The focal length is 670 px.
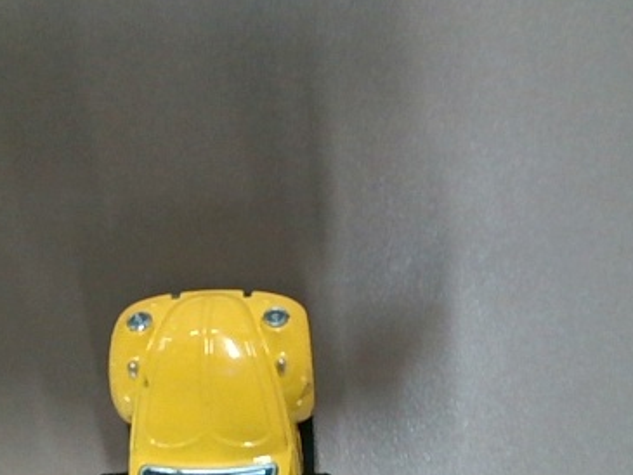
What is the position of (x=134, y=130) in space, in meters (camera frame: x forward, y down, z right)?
(0.162, -0.026, -0.045)

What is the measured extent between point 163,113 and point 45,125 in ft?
0.099

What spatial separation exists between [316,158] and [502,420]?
0.267ft

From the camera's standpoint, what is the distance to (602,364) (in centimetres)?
17.2

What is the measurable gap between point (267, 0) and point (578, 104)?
76mm

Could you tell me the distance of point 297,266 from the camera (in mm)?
168

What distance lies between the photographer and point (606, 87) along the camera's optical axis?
0.532 ft

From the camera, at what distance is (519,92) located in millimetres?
162

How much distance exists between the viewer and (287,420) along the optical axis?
0.474 feet

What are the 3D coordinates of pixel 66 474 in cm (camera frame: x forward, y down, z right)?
(17.6, 6.5, -6.8)

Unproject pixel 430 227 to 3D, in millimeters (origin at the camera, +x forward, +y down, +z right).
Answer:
(166, -2, 27)

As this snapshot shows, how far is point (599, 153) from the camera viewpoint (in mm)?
164

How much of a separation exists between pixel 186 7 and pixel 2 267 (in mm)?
81

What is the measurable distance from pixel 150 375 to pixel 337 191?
0.203 feet

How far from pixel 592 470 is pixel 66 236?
0.484 feet

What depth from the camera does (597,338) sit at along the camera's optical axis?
17.1 cm

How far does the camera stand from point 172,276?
169 mm

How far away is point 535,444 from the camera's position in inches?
6.86
